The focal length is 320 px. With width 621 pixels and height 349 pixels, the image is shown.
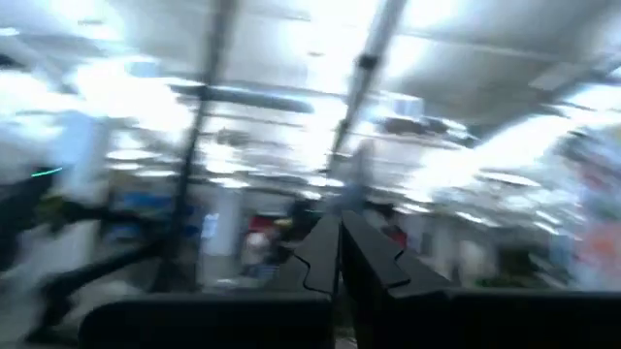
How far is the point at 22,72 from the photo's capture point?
277.7 centimetres

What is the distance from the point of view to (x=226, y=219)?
300.4 cm

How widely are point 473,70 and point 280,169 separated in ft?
7.11

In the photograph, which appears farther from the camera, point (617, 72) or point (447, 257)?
point (447, 257)

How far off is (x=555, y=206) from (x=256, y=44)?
3157mm

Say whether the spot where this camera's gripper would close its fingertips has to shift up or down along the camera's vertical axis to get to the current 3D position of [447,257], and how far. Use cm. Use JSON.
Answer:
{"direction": "down", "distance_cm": 97.5}

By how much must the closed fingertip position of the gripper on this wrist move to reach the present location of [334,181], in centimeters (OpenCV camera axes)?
(28.7, 6.7, 347.8)

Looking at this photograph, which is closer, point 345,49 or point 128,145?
point 345,49

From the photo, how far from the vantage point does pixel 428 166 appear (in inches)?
135.80

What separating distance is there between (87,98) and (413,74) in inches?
122.20

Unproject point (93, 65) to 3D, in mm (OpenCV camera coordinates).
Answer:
(-1916, -974, 2790)

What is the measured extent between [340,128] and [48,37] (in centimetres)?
265.2

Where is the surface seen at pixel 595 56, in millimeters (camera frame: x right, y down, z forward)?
(1969, -805, 2140)

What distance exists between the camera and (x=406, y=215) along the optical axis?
3921mm

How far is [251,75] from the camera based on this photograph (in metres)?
2.79

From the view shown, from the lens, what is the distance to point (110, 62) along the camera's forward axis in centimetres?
275.4

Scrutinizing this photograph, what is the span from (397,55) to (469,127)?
3.850 ft

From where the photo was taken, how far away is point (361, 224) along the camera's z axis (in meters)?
0.09

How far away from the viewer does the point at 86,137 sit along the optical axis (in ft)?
9.95

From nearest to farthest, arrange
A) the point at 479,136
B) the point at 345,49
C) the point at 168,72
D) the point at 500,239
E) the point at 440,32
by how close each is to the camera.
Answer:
1. the point at 440,32
2. the point at 345,49
3. the point at 168,72
4. the point at 479,136
5. the point at 500,239

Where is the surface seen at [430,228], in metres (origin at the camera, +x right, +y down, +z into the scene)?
(1.518, 0.671, 3.900)

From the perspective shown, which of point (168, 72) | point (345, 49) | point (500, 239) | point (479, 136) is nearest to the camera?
point (345, 49)

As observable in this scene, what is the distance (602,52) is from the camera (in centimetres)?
210.2

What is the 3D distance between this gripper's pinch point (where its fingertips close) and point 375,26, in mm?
2354

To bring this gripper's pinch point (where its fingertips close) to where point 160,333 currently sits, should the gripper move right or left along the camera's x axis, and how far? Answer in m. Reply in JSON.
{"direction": "left", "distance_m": 0.027}

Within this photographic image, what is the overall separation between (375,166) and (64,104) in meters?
3.18

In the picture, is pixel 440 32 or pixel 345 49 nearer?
pixel 440 32
